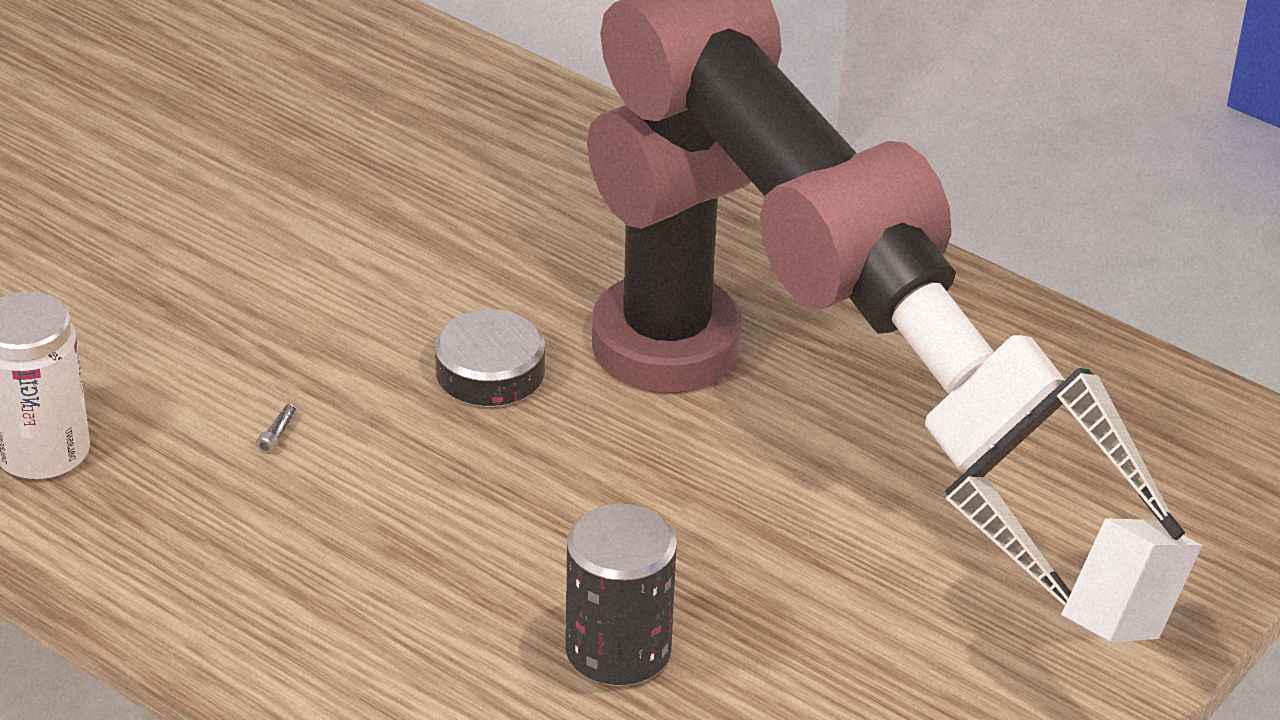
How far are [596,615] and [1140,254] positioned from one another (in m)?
1.800

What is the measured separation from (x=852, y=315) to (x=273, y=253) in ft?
1.558

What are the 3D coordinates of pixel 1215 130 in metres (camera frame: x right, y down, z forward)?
(0.763, -0.304, 3.788)

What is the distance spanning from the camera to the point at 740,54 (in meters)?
2.005

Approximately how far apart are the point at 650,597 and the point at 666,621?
0.039 meters

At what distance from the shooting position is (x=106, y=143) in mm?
2447

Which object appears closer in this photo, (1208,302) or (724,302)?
(724,302)

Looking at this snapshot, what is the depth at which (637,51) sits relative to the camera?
202.7 cm

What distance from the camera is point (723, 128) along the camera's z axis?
199.5 centimetres

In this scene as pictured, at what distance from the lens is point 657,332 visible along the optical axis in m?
2.201

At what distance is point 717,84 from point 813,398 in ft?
1.048

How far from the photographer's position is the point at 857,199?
1.914 meters

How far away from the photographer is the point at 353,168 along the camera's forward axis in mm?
2428

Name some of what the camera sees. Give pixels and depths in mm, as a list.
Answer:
- can (620,594): 1909 mm
- bolt (275,430): 2149 mm

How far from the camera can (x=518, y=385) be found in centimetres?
218.3

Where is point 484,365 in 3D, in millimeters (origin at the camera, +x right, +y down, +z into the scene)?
(-119, 4, 2177)

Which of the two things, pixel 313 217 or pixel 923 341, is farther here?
pixel 313 217

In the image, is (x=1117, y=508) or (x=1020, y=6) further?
(x=1020, y=6)
